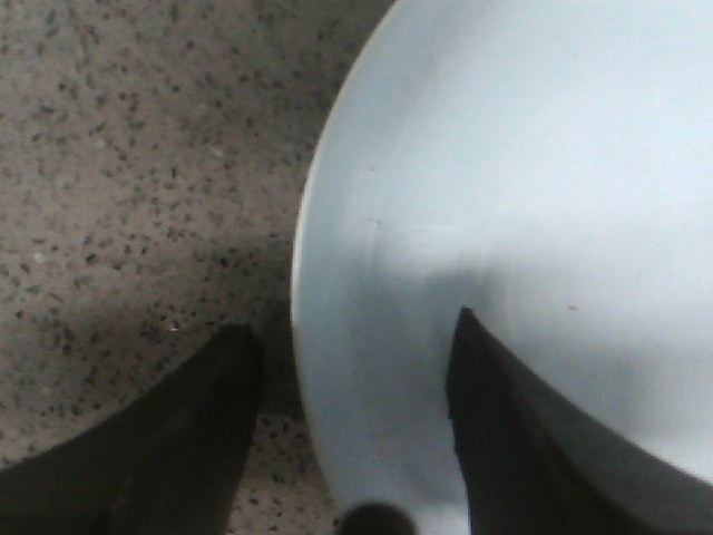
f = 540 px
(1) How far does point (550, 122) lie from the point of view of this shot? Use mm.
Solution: Depth: 124 mm.
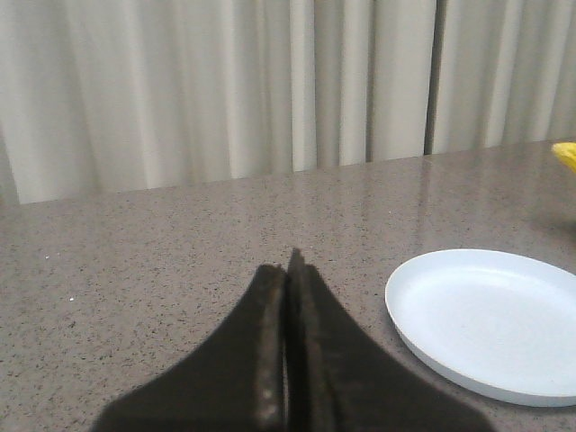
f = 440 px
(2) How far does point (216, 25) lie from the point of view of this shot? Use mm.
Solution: Depth: 649 mm.
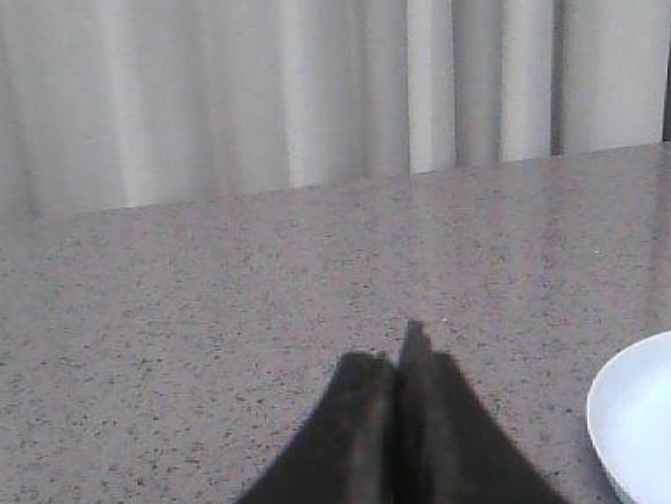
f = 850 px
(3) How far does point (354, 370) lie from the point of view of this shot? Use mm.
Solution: Depth: 112 mm.
